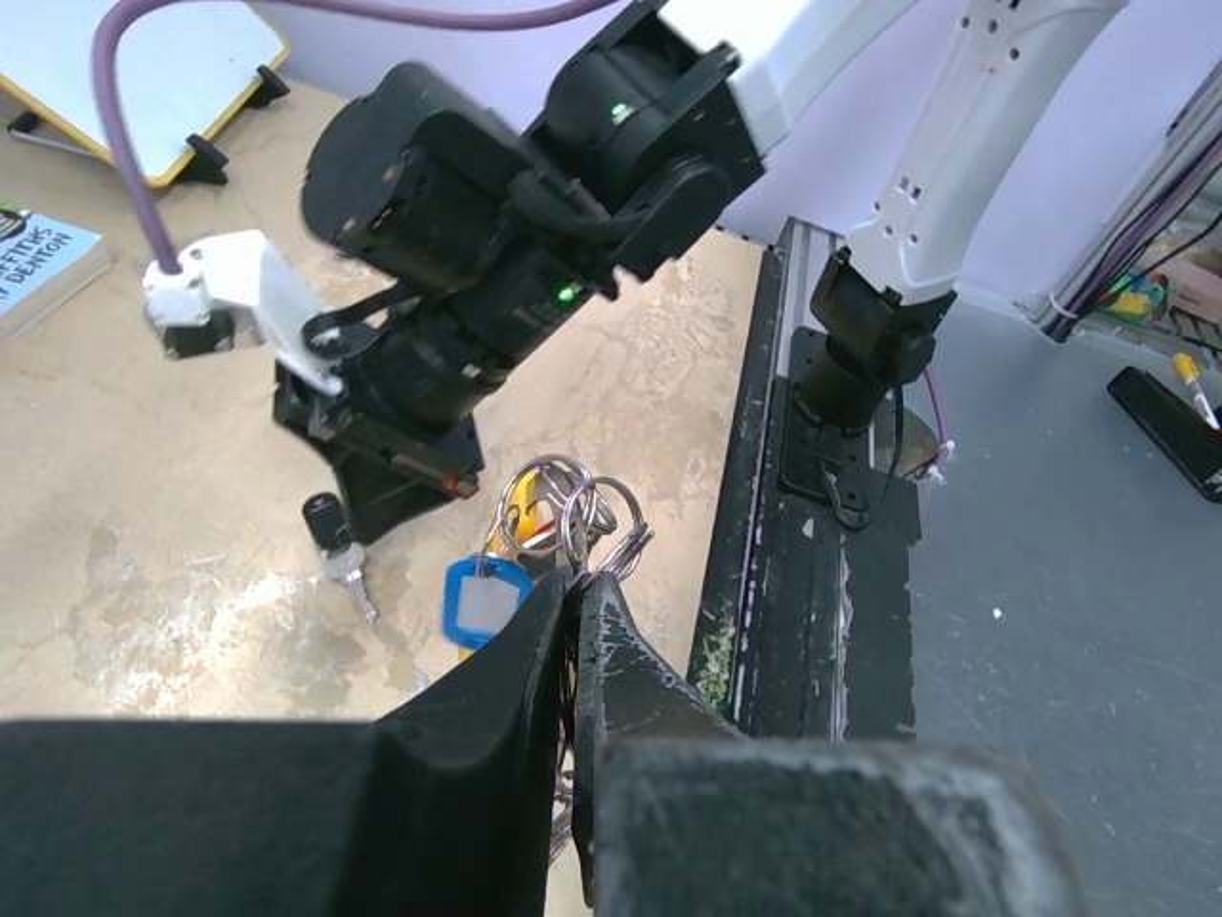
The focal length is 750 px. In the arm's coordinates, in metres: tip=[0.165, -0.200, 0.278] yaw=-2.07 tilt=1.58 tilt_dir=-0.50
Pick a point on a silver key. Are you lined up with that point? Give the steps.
Silver key: at (340, 564)
Going straight down, the gripper lands at: (476, 902)
Offset right in the picture ≈ -0.099 m
Offset up in the picture ≈ 0.166 m
Picture right, in the arm's axes = (cos(yaw), sin(yaw)) = (cos(-2.07), sin(-2.07)) = (-0.479, -0.878)
Picture up, in the arm's axes = (-sin(yaw), cos(yaw)) = (0.878, -0.479)
Move = offset right × picture right + offset up × picture up = -0.099 × (-0.479, -0.878) + 0.166 × (0.878, -0.479) = (0.193, 0.007) m
New position = tip + move = (0.165, -0.200) + (0.193, 0.007) = (0.358, -0.193) m
Distance to move = √(0.193² + 0.007²) = 0.193 m
Lined up (within 0.02 m)? 0.193 ≥ 0.02, so no
